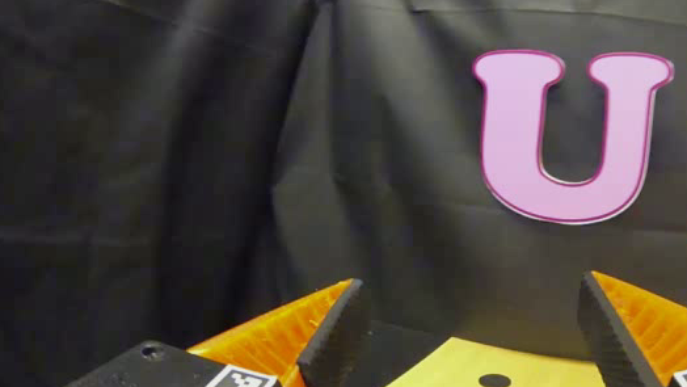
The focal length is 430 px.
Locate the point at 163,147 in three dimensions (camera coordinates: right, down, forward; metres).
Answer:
(-0.295, -0.064, 0.636)

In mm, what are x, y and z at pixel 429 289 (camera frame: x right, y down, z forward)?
(150, 211, 776)

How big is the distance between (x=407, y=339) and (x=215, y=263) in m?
0.40

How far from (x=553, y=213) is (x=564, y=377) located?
0.33 m

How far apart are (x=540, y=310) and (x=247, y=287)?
575 mm

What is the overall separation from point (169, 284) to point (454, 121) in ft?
2.03

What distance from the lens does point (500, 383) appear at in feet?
1.96

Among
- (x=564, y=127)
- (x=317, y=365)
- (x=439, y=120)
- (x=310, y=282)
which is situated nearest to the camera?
(x=317, y=365)

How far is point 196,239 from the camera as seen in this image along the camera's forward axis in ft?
2.47

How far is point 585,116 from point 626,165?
0.357 feet

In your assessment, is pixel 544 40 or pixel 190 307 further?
pixel 190 307

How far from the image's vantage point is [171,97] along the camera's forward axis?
2.020ft

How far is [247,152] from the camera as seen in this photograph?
31.48 inches

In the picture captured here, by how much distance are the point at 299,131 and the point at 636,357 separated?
0.79 metres

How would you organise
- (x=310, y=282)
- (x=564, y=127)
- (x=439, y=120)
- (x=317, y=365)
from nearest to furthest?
(x=317, y=365) → (x=564, y=127) → (x=439, y=120) → (x=310, y=282)

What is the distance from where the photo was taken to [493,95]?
0.62 meters

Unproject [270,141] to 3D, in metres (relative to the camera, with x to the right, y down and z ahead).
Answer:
(-0.148, -0.112, 0.835)

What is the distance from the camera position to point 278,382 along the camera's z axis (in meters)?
0.09

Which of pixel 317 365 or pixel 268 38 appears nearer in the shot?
pixel 317 365

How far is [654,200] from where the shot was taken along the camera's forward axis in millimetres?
494

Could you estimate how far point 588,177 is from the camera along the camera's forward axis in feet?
1.82

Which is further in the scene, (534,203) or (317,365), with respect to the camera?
(534,203)

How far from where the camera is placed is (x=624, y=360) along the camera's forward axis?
8.7cm
